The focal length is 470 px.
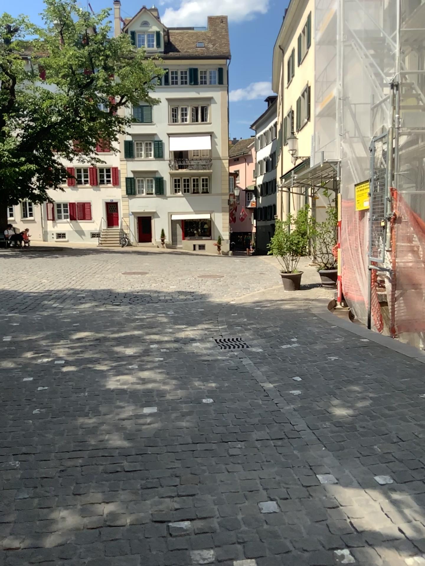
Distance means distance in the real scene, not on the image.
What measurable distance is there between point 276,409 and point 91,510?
5.76 ft

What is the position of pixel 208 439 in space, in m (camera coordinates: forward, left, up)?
(3.14, 0.04, -1.06)

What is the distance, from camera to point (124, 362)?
4879 mm

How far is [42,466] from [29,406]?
3.28 feet

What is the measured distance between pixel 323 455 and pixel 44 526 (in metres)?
1.65

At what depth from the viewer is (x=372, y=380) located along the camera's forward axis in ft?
13.8

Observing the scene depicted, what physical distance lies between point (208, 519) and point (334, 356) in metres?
3.01

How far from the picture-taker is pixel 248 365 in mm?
4848

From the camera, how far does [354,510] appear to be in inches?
92.7

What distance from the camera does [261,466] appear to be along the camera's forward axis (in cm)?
280

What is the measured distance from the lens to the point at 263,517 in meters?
2.29

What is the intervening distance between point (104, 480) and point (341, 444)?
151 centimetres

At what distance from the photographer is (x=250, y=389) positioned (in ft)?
13.6

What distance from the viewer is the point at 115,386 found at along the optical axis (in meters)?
4.16

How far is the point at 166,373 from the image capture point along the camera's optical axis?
4.55 metres

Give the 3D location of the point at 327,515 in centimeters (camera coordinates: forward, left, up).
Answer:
(231, -56, -115)

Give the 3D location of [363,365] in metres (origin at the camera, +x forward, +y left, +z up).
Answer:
(4.64, -1.48, -0.82)
